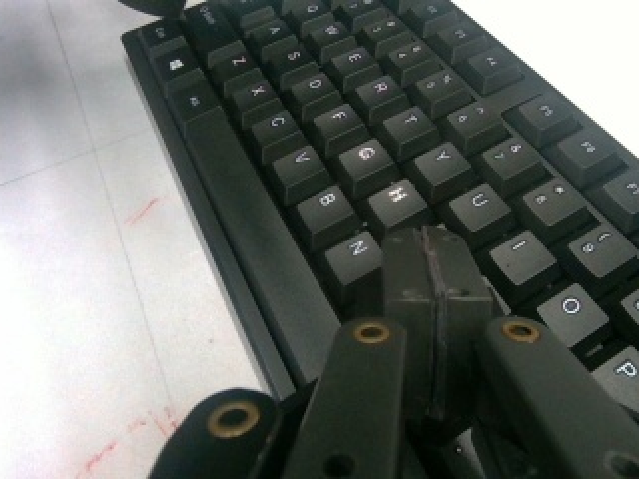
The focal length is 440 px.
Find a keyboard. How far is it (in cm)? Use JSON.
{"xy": [358, 124], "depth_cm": 14.3}
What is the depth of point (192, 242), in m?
0.146
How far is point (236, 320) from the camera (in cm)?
13.2
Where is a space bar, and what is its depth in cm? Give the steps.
Location: (298, 312)
Opposite edges: (238, 257), (288, 232)
Span in pixels = √((288 − 238)² + (257 − 232)²) = 56 px
Actual span ≈ 1.6 cm
Distance = focal length × actual span / span in pixels = 440 × 1.6 / 56 = 12.6 cm
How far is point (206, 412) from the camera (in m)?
0.057
